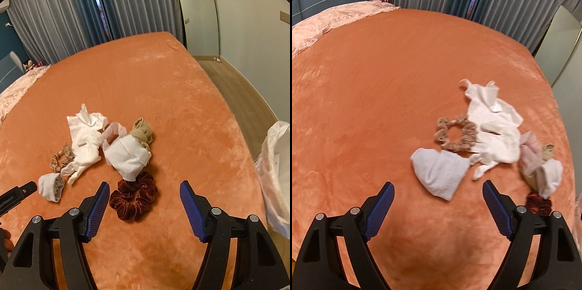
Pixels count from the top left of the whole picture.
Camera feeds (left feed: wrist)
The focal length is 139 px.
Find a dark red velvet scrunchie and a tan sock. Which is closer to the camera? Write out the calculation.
Dark red velvet scrunchie: pixel (134, 198), depth ≈ 22.3 cm
Tan sock: pixel (143, 131), depth ≈ 26.1 cm
Compare the depths: 22.3 < 26.1
Answer: dark red velvet scrunchie
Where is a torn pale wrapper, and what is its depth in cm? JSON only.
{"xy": [113, 131], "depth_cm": 29.2}
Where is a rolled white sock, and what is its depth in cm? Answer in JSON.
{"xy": [50, 186], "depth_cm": 23.5}
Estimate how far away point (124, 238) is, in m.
0.193
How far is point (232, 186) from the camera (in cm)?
20.3
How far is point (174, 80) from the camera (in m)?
0.404
